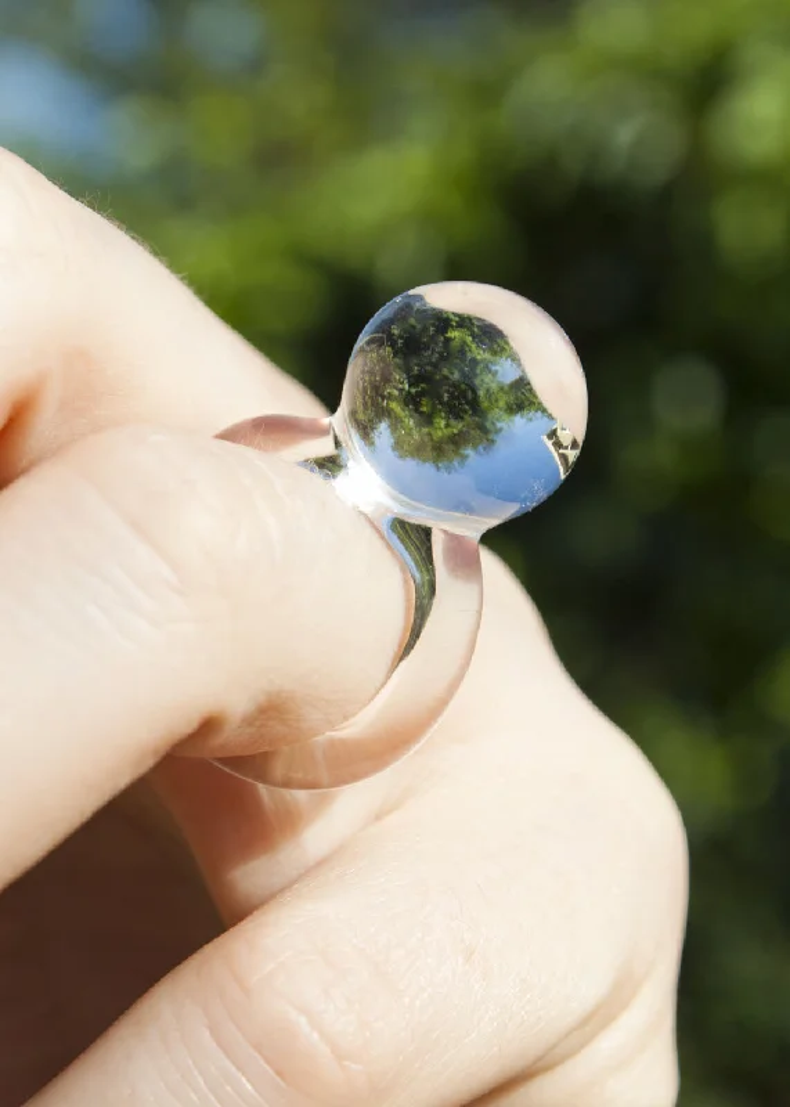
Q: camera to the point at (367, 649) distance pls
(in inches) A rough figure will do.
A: 5 in
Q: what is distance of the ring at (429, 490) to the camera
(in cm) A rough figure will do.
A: 11 cm
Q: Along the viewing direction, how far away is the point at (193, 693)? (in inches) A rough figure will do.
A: 5 in
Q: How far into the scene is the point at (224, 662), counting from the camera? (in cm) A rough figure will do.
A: 12 cm
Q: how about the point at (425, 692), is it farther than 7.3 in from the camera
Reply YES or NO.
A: NO
